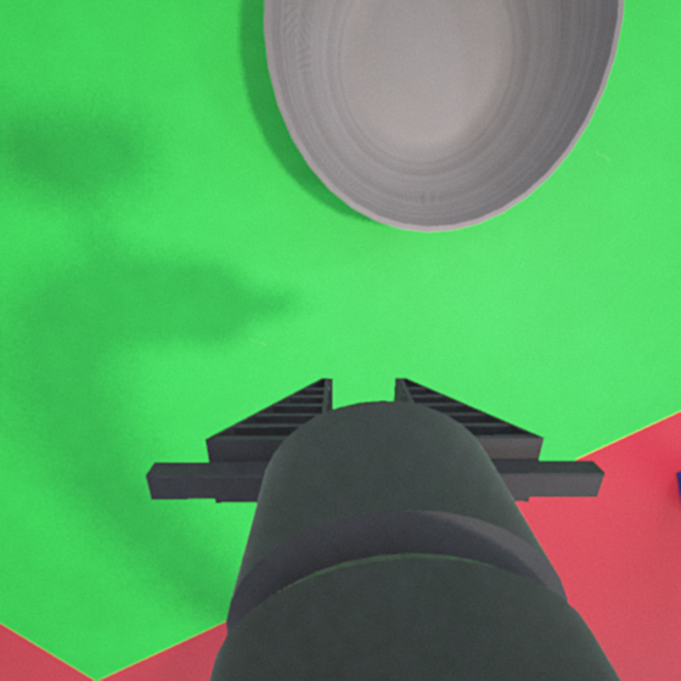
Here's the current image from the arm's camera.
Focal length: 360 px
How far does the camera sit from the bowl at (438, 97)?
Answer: Seen from the camera, the bowl at (438, 97) lies at a depth of 20.5 centimeters.
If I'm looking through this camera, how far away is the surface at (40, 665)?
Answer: Along the camera's viewing axis, the surface at (40, 665) is 160.3 centimeters out.
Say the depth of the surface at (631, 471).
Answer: In this image, the depth of the surface at (631, 471) is roughly 153.4 centimeters.
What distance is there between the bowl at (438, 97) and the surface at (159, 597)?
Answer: The bowl at (438, 97) and the surface at (159, 597) are 46.7 centimeters apart.
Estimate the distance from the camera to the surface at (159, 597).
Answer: The picture puts the surface at (159, 597) at a depth of 34.0 centimeters.
